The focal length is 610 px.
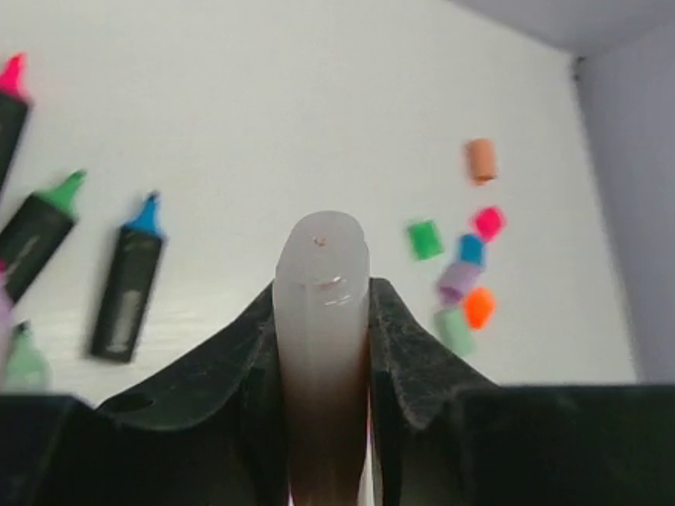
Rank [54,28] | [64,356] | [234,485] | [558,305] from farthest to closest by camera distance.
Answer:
[558,305]
[54,28]
[64,356]
[234,485]

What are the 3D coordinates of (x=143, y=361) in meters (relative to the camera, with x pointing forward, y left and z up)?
(0.347, 0.109, -0.061)

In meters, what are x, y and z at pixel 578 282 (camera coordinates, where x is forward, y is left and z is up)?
(0.693, -0.278, -0.034)

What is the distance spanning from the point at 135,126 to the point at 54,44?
63 millimetres

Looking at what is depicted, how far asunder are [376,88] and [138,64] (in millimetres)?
219

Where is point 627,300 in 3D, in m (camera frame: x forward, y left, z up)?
(0.773, -0.376, -0.062)

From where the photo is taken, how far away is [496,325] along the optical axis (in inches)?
22.53

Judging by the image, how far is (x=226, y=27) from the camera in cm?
43.1

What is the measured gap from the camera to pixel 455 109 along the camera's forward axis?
0.602 m

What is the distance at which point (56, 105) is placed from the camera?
341 millimetres

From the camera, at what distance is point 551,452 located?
0.032 m

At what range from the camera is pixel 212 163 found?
402 millimetres

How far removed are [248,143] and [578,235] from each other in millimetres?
461

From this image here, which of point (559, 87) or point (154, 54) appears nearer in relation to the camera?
point (154, 54)

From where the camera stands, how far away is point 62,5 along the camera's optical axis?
354 millimetres

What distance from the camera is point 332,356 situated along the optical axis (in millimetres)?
106

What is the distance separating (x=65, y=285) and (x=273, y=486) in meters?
0.274

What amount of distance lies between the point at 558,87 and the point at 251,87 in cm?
49.2

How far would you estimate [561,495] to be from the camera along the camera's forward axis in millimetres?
31

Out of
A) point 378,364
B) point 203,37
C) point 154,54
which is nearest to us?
point 378,364

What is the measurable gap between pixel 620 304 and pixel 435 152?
0.362 m

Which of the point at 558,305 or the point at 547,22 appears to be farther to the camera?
the point at 547,22

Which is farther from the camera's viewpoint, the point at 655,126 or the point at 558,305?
the point at 655,126
